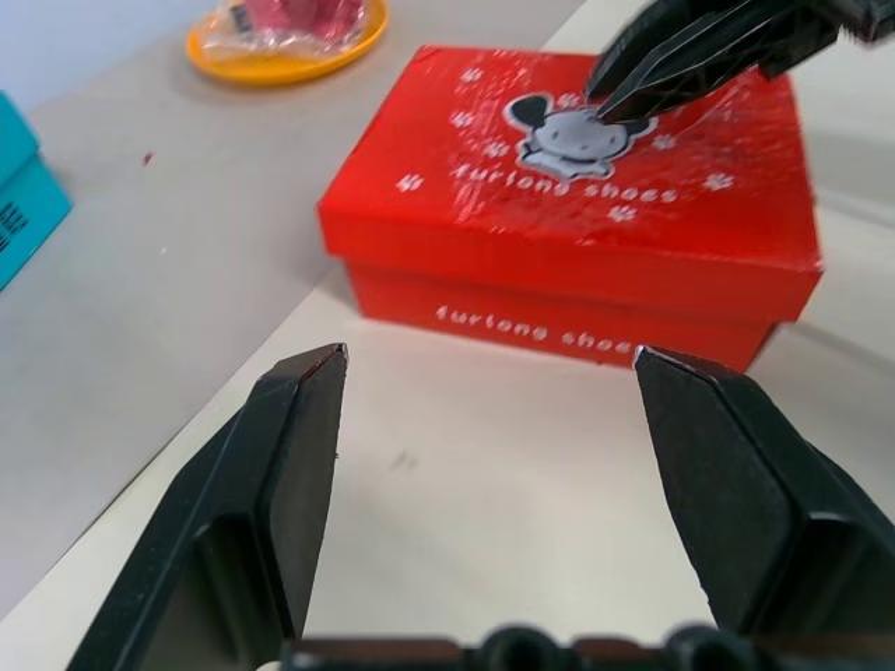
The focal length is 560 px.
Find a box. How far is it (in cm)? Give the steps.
Position in the image: (490, 213)
Edge pixels: (334, 180), (814, 233)
Size in the image = sqrt((814 - 334)^2 + (233 - 180)^2) = 483 px
True size ≈ 19.4 cm
Distance from the camera = focal length * true size / size in the image = 560 * 19.4 / 483 = 22.5 cm
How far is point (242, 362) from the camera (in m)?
0.288
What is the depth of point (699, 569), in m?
0.080
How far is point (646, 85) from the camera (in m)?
0.209
